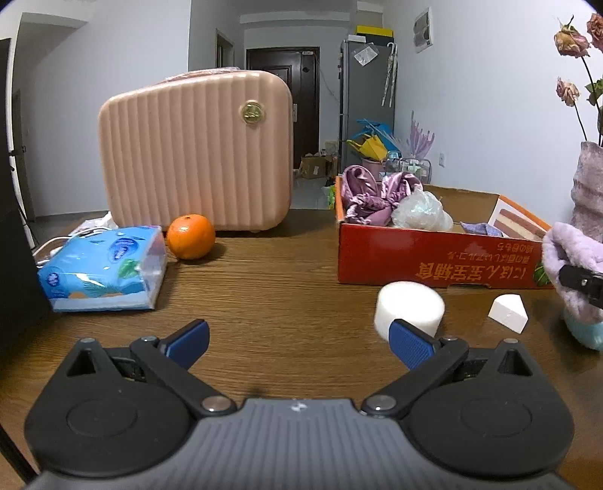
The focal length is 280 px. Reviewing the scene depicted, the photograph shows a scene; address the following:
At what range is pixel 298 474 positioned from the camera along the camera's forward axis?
0.126 feet

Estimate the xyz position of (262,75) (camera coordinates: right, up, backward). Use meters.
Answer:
(-0.049, 0.228, -0.311)

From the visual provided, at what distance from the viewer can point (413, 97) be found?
2.053 metres

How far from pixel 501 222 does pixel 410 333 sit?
0.351 metres

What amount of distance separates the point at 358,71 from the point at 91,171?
310.4 centimetres

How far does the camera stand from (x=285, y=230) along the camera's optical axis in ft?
1.457

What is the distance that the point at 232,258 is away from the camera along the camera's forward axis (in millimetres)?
359

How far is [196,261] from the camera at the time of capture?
0.353 metres

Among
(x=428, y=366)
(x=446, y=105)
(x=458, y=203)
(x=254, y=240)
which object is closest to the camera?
(x=428, y=366)

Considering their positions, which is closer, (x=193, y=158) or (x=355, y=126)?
(x=193, y=158)

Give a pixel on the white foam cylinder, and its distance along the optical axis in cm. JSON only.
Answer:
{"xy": [409, 307], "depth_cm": 21.8}

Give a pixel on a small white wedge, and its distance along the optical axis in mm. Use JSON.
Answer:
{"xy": [507, 311], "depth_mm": 227}

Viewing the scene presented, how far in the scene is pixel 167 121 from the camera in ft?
1.088

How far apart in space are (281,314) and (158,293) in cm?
14.2

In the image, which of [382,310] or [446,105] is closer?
[382,310]

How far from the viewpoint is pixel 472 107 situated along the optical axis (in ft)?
3.916

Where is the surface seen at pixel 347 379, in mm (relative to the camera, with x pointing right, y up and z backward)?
(35, -95, -193)

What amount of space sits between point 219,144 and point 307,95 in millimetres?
4477

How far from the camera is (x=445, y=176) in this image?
5.314 feet
